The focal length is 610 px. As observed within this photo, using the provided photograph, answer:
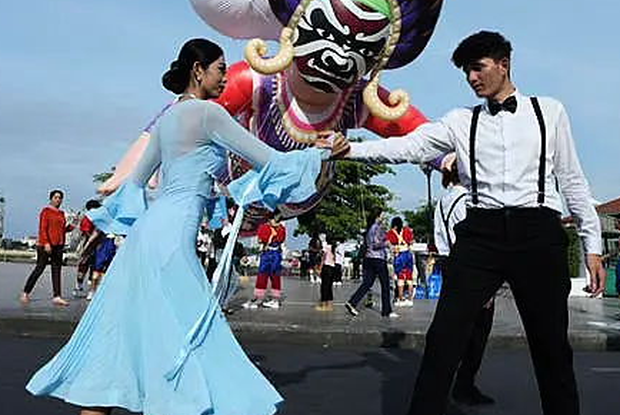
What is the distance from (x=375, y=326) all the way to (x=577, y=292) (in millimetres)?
11352

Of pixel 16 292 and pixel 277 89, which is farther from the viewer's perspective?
pixel 16 292

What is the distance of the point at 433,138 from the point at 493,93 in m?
0.34

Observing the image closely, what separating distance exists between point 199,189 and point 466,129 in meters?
1.19

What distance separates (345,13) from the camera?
22.9ft

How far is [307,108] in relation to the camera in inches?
317

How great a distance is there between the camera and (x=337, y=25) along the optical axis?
7055 mm

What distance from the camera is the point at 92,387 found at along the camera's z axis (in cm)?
219

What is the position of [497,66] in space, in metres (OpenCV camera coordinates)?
(0.82, -0.62, 2.62)

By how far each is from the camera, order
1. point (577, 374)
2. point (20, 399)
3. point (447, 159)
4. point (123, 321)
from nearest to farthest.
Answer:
point (123, 321)
point (447, 159)
point (20, 399)
point (577, 374)

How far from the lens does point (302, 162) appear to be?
255 cm

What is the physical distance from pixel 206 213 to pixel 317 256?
762 inches

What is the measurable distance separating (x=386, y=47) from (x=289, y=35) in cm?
119

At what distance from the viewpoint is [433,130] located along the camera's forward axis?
2.81 meters

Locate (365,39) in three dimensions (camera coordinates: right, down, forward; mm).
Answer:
(651, -1982, 7193)

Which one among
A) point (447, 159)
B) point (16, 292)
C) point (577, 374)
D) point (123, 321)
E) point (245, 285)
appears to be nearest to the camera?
point (123, 321)

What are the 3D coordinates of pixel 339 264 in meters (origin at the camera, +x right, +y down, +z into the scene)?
(0.83, 1.57, 17.13)

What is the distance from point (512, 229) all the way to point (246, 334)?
196 inches

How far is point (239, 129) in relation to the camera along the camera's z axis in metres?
2.46

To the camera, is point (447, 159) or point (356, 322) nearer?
point (447, 159)

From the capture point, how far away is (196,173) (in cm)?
245

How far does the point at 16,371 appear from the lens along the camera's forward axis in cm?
497

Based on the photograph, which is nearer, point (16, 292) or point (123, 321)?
point (123, 321)
